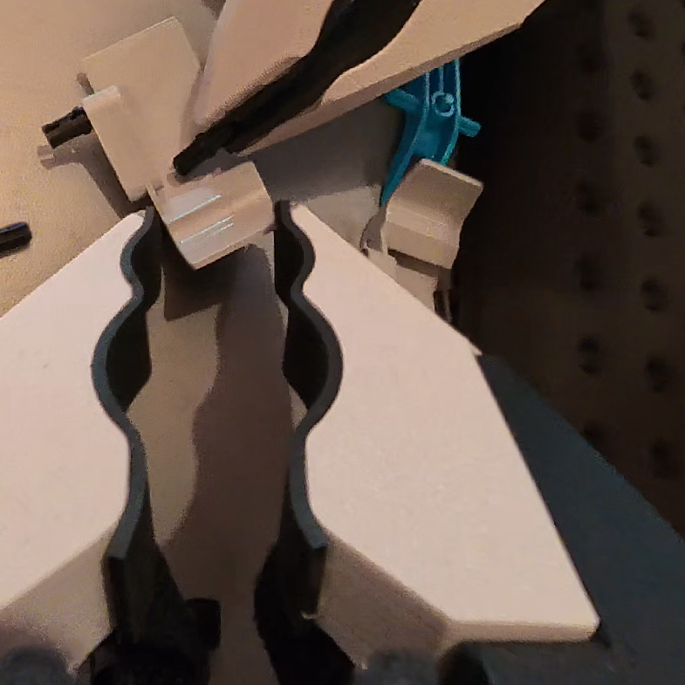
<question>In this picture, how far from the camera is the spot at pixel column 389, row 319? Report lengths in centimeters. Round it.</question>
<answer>10 centimeters</answer>
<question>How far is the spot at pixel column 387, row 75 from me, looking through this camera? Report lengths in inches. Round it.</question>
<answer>5 inches</answer>
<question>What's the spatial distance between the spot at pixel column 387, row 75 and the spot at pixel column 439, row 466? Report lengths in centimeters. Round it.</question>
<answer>9 centimeters</answer>
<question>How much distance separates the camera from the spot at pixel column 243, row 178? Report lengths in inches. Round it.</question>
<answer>6 inches</answer>
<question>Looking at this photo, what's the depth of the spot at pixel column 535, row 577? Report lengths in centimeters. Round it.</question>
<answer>7 centimeters</answer>
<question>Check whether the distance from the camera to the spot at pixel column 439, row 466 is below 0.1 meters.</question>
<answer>Yes</answer>
